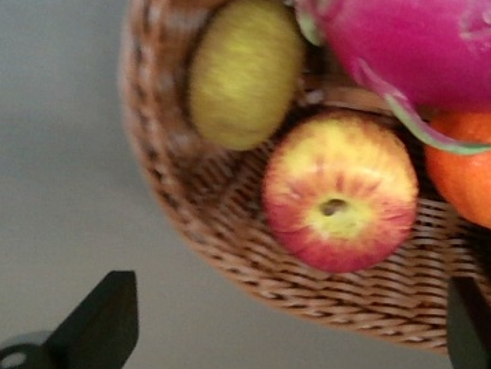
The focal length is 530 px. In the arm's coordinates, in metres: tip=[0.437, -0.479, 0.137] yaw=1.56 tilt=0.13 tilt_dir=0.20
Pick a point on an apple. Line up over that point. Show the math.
Apple: at (339, 185)
Where the gripper would land: (298, 218)
Error right in the image ≈ 0.018 m
Error up in the image ≈ 0.015 m
Image right, in the arm's axes = (cos(yaw), sin(yaw)) = (cos(1.56), sin(1.56)) = (0.011, 1.000)
Image up, in the arm's axes = (-sin(yaw), cos(yaw)) = (-1.000, 0.011)
Move = error right * image right + error up * image up = 0.018 * (0.011, 1.000) + 0.015 * (-1.000, 0.011) = (-0.015, 0.018) m
Goal = tip + move = (0.437, -0.479) + (-0.015, 0.018) = (0.422, -0.461) m
Distance to move = sqrt((-0.015)^2 + 0.018^2) = 0.023 m
Lined up before the move (within 0.02 m)? 0.023 >= 0.02, so no
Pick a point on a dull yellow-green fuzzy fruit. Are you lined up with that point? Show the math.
Dull yellow-green fuzzy fruit: at (247, 62)
Where the gripper would land: (298, 218)
Error right in the image ≈ -0.018 m
Error up in the image ≈ 0.068 m
Image right, in the arm's axes = (cos(yaw), sin(yaw)) = (cos(1.56), sin(1.56)) = (0.011, 1.000)
Image up, in the arm's axes = (-sin(yaw), cos(yaw)) = (-1.000, 0.011)
Move = error right * image right + error up * image up = -0.018 * (0.011, 1.000) + 0.068 * (-1.000, 0.011) = (-0.068, -0.017) m
Goal = tip + move = (0.437, -0.479) + (-0.068, -0.017) = (0.369, -0.496) m
Distance to move = sqrt((-0.068)^2 + (-0.017)^2) = 0.070 m
Lined up (within 0.02 m)? 0.070 >= 0.02, so no
